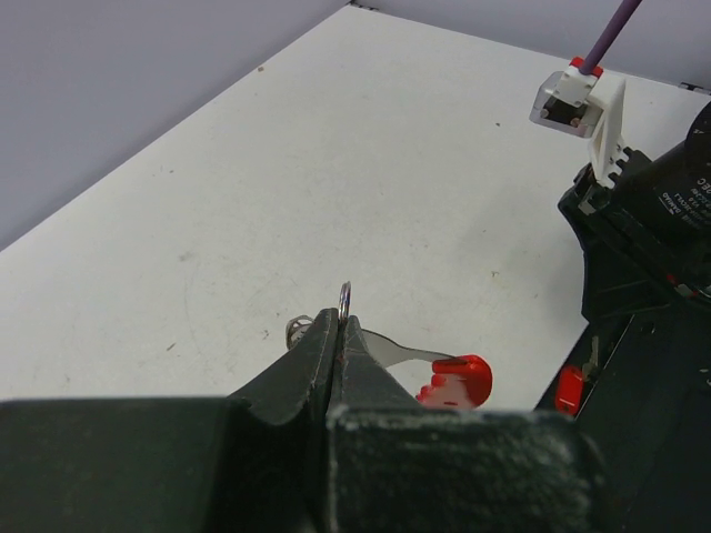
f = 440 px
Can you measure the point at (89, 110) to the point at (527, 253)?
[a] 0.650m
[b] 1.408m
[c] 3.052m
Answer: [a]
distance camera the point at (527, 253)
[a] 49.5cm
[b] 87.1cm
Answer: [a]
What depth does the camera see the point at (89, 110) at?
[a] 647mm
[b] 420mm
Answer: [a]
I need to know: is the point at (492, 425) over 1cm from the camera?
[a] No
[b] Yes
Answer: [b]
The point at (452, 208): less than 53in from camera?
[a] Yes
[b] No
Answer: [a]
